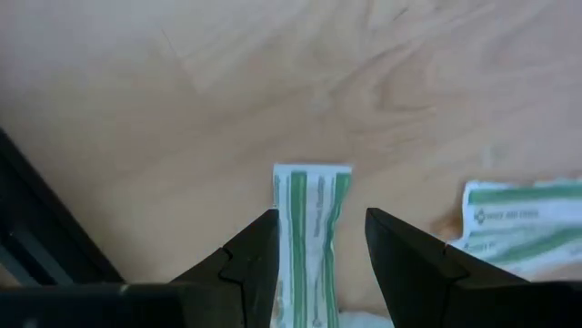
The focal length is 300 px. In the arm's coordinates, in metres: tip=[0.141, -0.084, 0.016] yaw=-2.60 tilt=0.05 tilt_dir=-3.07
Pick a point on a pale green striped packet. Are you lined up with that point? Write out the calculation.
Pale green striped packet: at (311, 219)
Spot straight below the gripper: (313, 188)
Offset right in the picture ≈ 0.000 m
Offset up in the picture ≈ -0.015 m
Picture right, in the arm's axes = (cos(yaw), sin(yaw)) = (cos(-2.60), sin(-2.60)) = (-0.857, -0.516)
Picture up, in the arm's axes = (-sin(yaw), cos(yaw)) = (0.516, -0.857)
Move = offset right × picture right + offset up × picture up = 0.000 × (-0.857, -0.516) + (-0.015) × (0.516, -0.857) = (-0.008, 0.013) m
Goal = tip + move = (0.141, -0.084) + (-0.008, 0.013) = (0.133, -0.071) m
Length of the move = √((-0.008)² + 0.013²) = 0.015 m
Lined up (within 0.02 m)? 0.015 < 0.02, so yes
